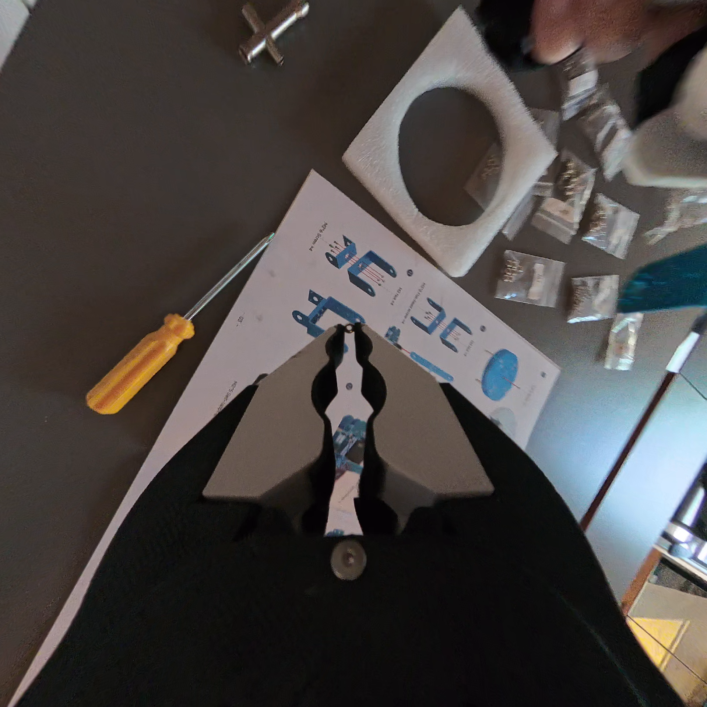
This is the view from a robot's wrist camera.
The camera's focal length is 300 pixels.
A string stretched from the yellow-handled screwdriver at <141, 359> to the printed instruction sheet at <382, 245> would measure 16.8 cm.
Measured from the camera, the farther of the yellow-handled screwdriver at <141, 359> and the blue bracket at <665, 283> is the yellow-handled screwdriver.
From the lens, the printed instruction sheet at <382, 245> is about 21.2 cm away.
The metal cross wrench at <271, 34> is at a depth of 16.2 cm.
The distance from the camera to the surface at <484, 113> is 21.5 cm.
